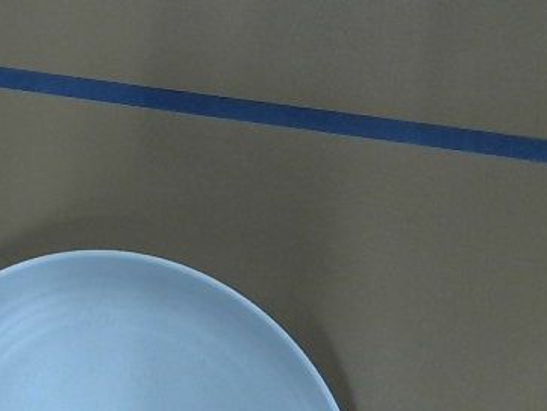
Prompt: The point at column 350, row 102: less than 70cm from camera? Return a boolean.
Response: true

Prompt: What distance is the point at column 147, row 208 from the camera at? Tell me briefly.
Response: Its depth is about 32.6cm.

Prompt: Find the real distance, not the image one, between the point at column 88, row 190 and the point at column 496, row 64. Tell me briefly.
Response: It's about 19.3cm.

